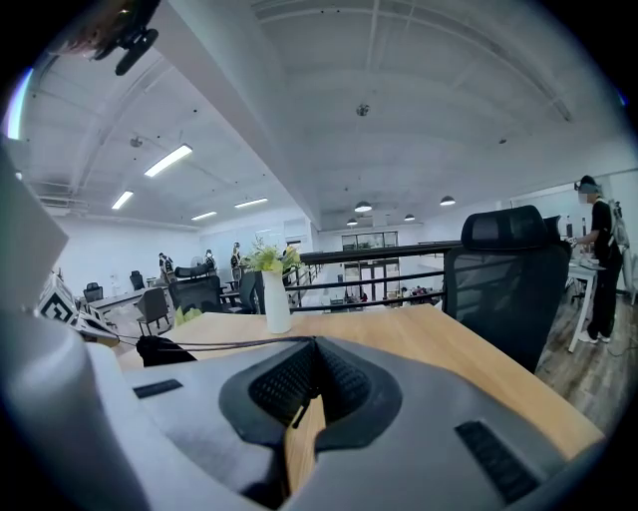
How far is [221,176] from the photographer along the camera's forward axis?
3471 millimetres

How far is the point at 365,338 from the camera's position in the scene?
432 millimetres

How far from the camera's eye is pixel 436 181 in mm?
3965

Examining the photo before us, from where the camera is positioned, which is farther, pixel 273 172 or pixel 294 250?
pixel 273 172

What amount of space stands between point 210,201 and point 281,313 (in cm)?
602.6

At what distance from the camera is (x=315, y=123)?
2.315 m

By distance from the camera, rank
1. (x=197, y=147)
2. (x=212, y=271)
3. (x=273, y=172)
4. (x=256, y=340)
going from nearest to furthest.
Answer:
(x=256, y=340), (x=212, y=271), (x=273, y=172), (x=197, y=147)

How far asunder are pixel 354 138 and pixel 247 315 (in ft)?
12.410

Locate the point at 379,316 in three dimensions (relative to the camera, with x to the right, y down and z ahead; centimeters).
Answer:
(24.6, 22.5, 56.5)

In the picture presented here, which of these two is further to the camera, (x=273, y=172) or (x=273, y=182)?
(x=273, y=182)

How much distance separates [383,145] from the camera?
112.46 inches

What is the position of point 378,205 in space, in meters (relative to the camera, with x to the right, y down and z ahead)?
(2.487, -2.333, 5.787)

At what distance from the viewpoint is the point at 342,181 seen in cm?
441.9

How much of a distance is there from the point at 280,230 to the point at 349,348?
17.892 ft

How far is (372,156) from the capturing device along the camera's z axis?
129.01 inches

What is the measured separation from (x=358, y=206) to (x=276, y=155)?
3160mm

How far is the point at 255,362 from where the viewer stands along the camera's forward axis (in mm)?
69

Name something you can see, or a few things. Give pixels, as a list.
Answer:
- bag (161, 350)
